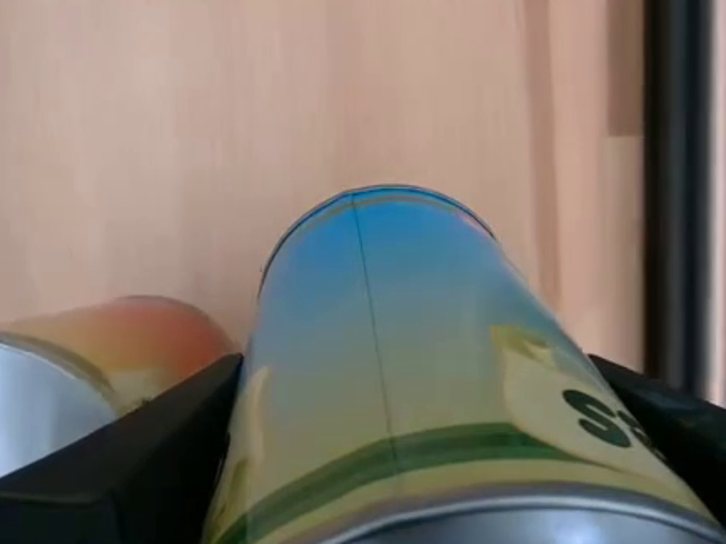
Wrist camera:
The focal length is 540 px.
camera to the point at 209,341 distance pls
Measure in cm. 17.2
If I drew a straight line from the point at 568,97 to the point at 611,261, how long would it be, in cm? 7.5
Depth estimate for the point at 351,39, please. Measure in cm. 19.2
What is the distance between the camera and the point at 167,244, in cm? 19.0
Find the distance between the point at 167,244 and the point at 351,39. Measure in cm. 9.7
